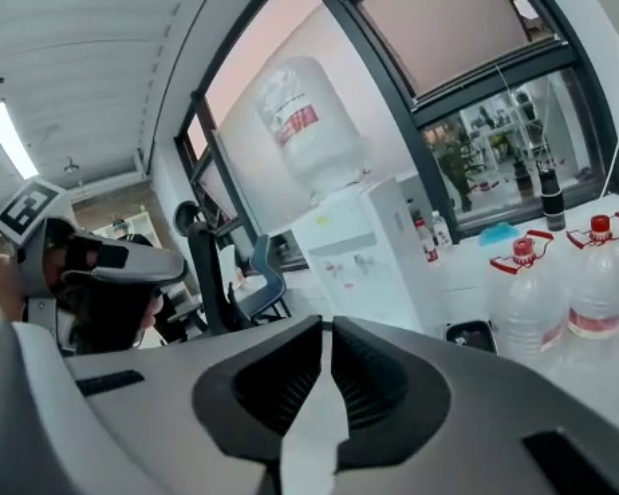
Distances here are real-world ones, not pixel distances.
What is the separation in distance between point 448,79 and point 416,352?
1106mm

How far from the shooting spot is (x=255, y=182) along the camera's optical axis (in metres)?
1.82

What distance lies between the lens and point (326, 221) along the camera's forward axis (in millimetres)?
544

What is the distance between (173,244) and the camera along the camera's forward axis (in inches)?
124.96

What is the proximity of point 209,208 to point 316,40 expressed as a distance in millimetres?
2452

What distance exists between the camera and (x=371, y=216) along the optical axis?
1.524 feet

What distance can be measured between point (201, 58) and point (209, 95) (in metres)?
0.43

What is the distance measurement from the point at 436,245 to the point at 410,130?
566 mm

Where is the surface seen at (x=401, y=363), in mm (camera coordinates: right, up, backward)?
(32, -42, -64)

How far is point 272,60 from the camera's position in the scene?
1117mm

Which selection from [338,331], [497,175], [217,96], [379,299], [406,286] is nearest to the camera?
[338,331]

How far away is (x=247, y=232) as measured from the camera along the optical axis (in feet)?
6.92

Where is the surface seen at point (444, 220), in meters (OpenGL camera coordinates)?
(0.622, 0.116, -0.813)

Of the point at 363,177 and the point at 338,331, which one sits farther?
the point at 363,177

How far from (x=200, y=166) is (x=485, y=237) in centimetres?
291.9

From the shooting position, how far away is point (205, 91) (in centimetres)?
177.2

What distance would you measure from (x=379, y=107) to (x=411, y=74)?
24.4 cm

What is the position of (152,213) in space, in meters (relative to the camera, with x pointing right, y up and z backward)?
(-2.701, 0.512, -3.002)

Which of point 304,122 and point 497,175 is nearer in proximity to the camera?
point 304,122

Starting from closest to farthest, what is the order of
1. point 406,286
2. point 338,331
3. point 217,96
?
point 338,331
point 406,286
point 217,96

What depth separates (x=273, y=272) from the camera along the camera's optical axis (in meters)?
1.35

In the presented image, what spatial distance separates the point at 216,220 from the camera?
2759mm

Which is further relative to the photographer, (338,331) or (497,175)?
(497,175)
